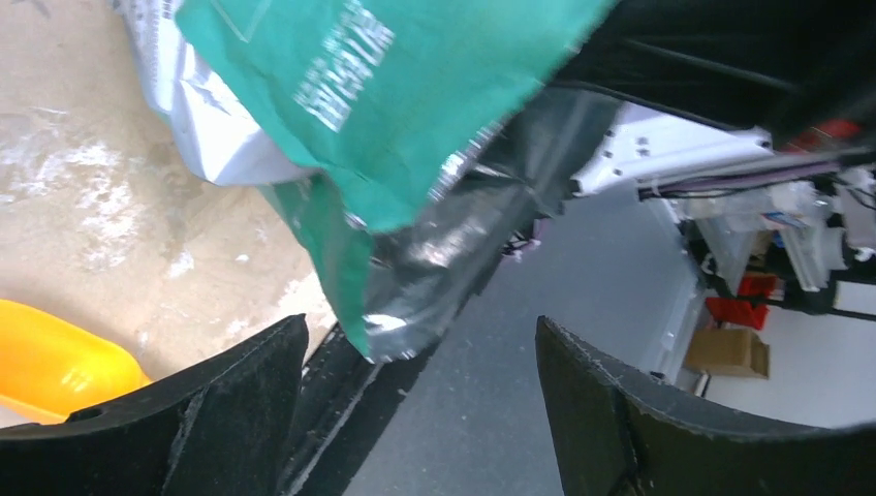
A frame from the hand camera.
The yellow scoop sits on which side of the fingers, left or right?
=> Left.
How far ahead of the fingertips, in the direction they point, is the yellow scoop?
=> 6.3 cm.
